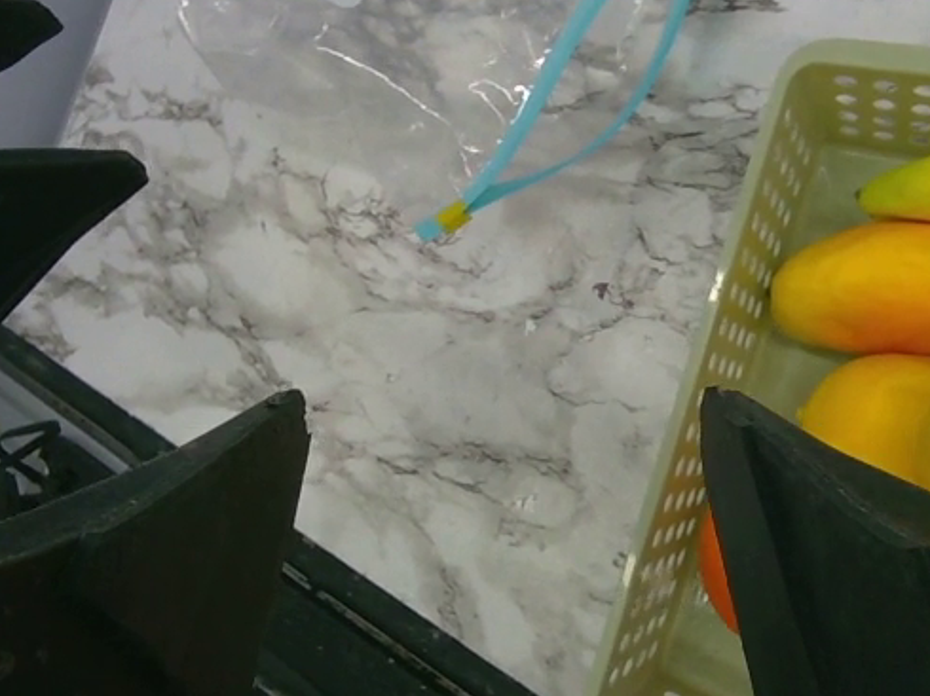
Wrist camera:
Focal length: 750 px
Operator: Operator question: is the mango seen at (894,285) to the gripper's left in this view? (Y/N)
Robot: N
